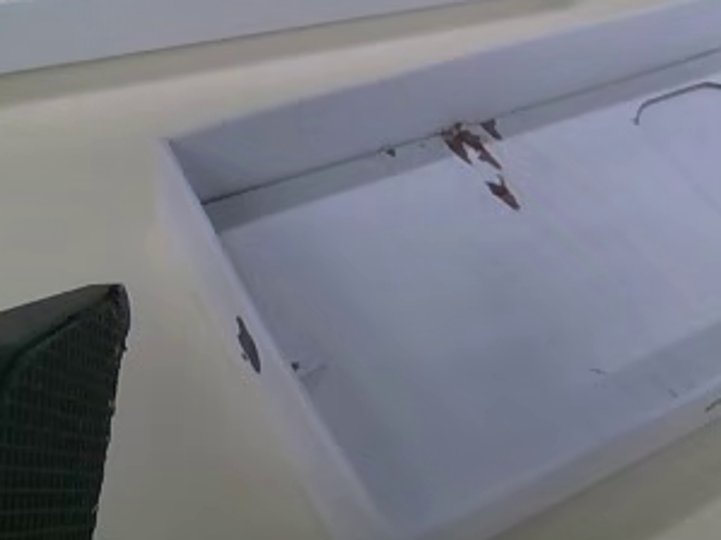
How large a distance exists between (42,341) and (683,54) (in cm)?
21.6

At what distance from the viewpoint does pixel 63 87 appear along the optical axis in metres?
0.225

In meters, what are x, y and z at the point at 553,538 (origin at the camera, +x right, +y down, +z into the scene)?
(0.033, 0.046, 0.162)

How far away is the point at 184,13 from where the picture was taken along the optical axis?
0.232 metres

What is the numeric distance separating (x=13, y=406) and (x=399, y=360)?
115 millimetres

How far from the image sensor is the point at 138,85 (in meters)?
0.228

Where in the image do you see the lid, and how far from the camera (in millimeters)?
[570, 254], 205 millimeters

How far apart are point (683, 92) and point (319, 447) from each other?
0.147 metres

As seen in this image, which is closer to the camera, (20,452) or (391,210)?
(20,452)

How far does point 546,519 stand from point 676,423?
3.0cm

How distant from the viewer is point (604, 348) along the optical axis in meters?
0.190

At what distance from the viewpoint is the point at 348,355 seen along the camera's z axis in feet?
0.595

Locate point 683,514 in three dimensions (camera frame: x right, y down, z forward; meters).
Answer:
(0.057, 0.043, 0.167)

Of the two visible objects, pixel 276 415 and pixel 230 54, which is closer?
pixel 276 415

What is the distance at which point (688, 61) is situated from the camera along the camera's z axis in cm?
25.4

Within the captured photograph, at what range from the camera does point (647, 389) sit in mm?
184

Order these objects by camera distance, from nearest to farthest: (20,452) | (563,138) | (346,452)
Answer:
(20,452), (346,452), (563,138)

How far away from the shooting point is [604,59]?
24.3 centimetres
